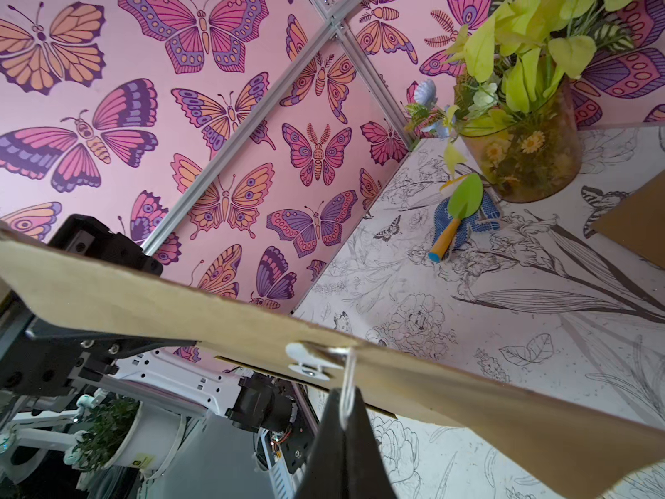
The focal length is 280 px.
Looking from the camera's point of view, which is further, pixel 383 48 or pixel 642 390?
pixel 383 48

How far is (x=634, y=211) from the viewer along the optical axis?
1.206 feet

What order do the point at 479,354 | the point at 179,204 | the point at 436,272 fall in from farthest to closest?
the point at 179,204 > the point at 436,272 > the point at 479,354

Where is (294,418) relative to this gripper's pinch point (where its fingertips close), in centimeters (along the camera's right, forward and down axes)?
(-8.3, 49.8, 27.9)

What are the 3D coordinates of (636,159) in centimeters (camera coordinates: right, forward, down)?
(45.8, 40.1, -12.6)

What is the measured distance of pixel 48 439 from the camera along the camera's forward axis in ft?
3.44

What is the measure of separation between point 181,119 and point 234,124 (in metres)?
0.12

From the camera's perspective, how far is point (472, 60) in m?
0.39

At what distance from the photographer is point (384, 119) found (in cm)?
88.6

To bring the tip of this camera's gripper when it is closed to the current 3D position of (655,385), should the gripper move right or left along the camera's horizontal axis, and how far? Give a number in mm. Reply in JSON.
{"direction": "right", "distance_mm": 332}

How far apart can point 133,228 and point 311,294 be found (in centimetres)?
46.3

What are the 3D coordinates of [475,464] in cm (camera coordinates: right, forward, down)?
(18.2, 35.4, 25.5)

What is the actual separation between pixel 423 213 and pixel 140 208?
0.67 metres

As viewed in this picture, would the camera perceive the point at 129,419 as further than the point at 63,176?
Yes

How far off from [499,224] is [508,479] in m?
0.35

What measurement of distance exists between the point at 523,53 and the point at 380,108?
53.4cm

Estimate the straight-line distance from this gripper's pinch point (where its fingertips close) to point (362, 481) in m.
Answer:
0.04

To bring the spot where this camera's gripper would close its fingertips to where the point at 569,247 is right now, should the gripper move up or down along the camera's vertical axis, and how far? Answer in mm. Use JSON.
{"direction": "up", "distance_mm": 52}

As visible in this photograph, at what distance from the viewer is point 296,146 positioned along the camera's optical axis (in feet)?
2.60

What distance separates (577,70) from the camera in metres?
0.28

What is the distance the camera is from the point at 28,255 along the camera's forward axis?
94 mm

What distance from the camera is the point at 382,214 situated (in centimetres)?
78.3

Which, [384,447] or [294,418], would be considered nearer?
[384,447]

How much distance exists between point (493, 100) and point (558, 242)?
231 millimetres

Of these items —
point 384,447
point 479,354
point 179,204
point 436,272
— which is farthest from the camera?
point 179,204

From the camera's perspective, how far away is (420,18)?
57.9 centimetres

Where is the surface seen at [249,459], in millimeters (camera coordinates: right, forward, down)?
(-180, 627, 427)
